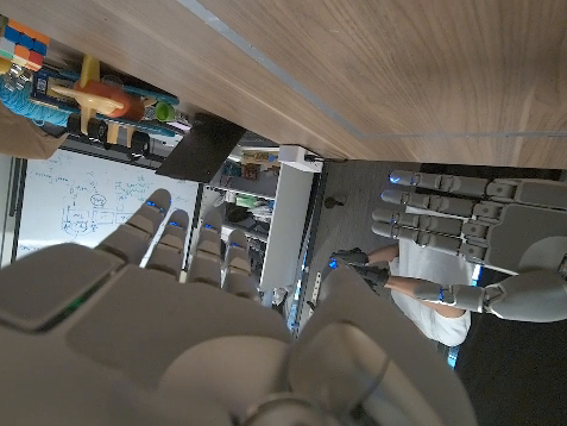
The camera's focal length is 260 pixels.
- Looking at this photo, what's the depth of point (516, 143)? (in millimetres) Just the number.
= 471
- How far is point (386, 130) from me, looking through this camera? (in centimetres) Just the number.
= 51.1
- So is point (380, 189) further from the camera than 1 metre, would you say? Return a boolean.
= true
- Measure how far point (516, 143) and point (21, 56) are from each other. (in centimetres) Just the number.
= 81.6
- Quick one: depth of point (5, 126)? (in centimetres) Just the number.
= 119.6
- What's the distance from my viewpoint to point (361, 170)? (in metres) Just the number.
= 1.924
